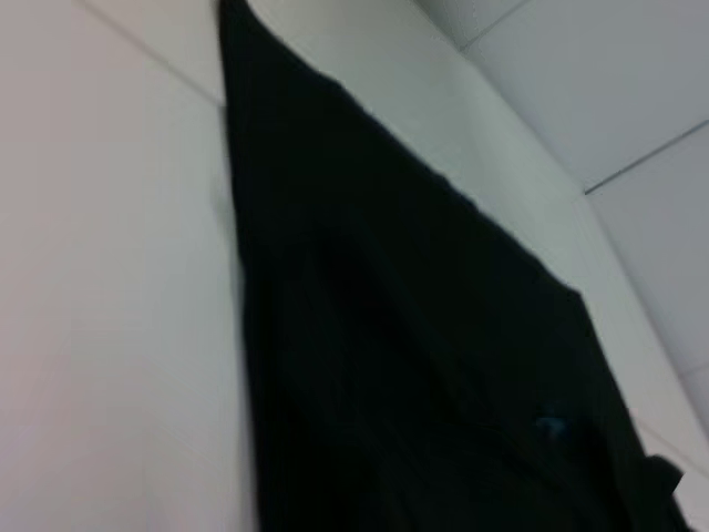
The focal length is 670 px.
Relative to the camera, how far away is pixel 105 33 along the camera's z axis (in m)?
0.305

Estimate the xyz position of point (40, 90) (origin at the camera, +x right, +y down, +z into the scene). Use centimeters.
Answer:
(-11.3, -6.7, 25.2)

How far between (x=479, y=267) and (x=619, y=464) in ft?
0.638

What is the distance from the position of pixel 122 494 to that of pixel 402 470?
0.144m

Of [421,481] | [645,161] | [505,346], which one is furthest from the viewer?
[645,161]

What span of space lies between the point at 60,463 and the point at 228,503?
0.194 feet

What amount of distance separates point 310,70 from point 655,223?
2.741 ft

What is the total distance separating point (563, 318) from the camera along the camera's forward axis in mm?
660

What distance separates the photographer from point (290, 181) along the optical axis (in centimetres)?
36.2

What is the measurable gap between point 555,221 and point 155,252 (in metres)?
0.725

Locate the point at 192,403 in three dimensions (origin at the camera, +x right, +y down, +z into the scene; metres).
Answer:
(-0.052, 0.045, 0.229)

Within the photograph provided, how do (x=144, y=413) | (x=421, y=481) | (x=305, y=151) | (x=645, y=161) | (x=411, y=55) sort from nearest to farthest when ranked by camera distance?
(x=144, y=413) → (x=421, y=481) → (x=305, y=151) → (x=411, y=55) → (x=645, y=161)

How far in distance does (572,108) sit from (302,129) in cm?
80.7

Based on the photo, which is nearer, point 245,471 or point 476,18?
point 245,471

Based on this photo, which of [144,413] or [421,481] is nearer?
[144,413]

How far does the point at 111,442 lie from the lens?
19.7 cm

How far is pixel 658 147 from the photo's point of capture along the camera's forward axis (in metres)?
1.150

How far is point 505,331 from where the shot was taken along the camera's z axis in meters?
0.510

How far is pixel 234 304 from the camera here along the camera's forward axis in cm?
27.6

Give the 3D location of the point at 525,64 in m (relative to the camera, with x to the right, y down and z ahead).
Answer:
(0.272, -0.313, 1.033)

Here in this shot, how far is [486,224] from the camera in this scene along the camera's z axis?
0.619 meters

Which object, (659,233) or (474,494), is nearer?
(474,494)

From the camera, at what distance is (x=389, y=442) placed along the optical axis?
30.5 centimetres
